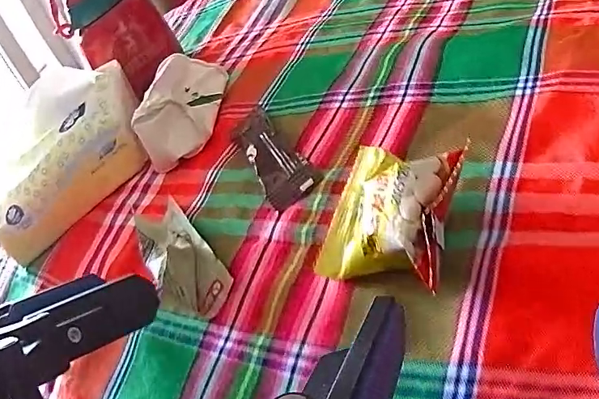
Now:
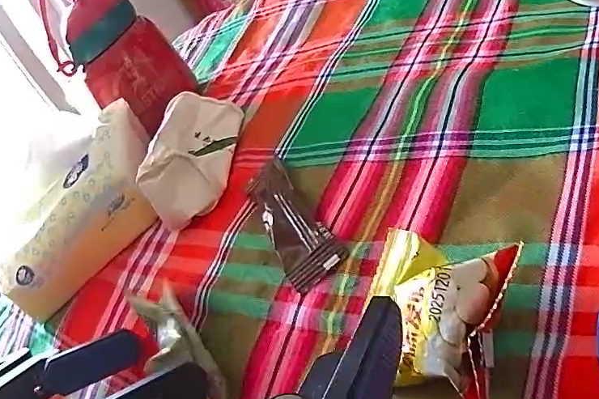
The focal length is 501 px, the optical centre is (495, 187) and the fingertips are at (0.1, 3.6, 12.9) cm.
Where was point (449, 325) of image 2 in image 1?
[407, 206]
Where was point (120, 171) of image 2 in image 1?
[114, 117]
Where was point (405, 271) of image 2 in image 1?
[372, 172]
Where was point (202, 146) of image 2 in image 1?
[191, 99]
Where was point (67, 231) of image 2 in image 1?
[60, 172]
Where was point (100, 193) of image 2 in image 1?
[94, 138]
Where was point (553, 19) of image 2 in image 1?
out of view
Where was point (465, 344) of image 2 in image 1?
[420, 221]
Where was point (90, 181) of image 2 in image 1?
[86, 126]
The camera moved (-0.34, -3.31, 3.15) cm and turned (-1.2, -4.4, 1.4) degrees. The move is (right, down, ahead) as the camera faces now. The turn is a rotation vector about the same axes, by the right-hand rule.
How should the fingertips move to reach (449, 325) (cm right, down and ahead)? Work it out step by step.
In image 1: (407, 206)
Lens distortion: small
With the camera's turn undone = (407, 206) rotated by (1.2, 4.4, -1.4) degrees = (447, 197)
Parallax in y = 197 − 325 = -128 px
Pixels from centre = 197 − 187 = 10 px
Depth = (focal length × move down − pixels from centre × move ahead) / parallax = (501 × (-3.31) − 10 × 3.15) / (-128) = (-1658.31 − 31.5) / (-128) = -1689.81 / (-128) = 13.2 cm
Right of the camera = (x − centre x) × depth / focal length = (449 − 495) × 13.2 / 501 = -1.2 cm
Down from the camera = (y − centre y) × depth / focal length = (325 − 187) × 13.2 / 501 = 3.6 cm
From the fingertips = (right, down, depth) − fingertips = (-1.2, 3.6, 13.2) − (0.1, 3.6, 12.9) = (-1.3, 0.0, 0.3) cm
Between the fingers? yes
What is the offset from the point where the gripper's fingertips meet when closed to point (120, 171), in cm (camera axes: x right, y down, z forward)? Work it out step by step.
In image 1: (114, 117)
Lens distortion: too large to triangulate
Estimated depth ≈ 22.2 cm
Right of the camera ≈ -21.0 cm
Down from the camera ≈ -0.9 cm
From the fingertips = (right, down, depth) − fingertips = (-21.0, -0.9, 22.2) − (0.1, 3.6, 12.9) = (-21.1, -4.5, 9.3) cm
Between the fingers? no
